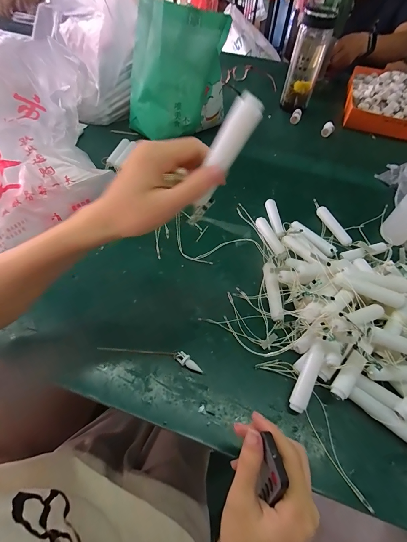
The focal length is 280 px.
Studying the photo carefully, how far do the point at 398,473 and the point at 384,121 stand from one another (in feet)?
2.45

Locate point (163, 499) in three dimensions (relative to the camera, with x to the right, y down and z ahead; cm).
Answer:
(-7.0, 39.5, 47.9)

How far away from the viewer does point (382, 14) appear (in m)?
0.95

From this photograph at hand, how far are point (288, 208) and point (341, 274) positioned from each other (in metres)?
0.22

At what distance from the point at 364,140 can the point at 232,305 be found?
596mm

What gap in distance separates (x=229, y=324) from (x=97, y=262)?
0.23 meters

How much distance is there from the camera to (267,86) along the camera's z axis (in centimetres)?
83.8

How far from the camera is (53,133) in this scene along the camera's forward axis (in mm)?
473

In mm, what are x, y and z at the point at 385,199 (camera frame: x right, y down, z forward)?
(372, -146, 567)

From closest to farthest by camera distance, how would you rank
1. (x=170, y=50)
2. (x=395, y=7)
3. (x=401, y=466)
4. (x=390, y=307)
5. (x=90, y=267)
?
(x=401, y=466), (x=390, y=307), (x=90, y=267), (x=170, y=50), (x=395, y=7)

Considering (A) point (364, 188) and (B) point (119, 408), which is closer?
(B) point (119, 408)

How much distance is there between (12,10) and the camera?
111.8 cm

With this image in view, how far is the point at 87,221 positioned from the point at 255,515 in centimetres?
26.3

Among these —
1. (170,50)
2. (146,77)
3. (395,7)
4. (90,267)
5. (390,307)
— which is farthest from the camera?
(395,7)

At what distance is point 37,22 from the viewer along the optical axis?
62.3 centimetres

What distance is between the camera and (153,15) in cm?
50.6

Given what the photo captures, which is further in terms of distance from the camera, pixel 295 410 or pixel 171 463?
pixel 171 463

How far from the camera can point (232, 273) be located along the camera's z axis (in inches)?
17.39

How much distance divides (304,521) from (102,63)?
3.028ft

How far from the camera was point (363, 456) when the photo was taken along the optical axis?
0.30m

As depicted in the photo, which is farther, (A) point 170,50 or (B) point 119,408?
(A) point 170,50

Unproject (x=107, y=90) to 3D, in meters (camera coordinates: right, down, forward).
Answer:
(-0.240, -0.451, 0.682)

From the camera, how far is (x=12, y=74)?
380mm
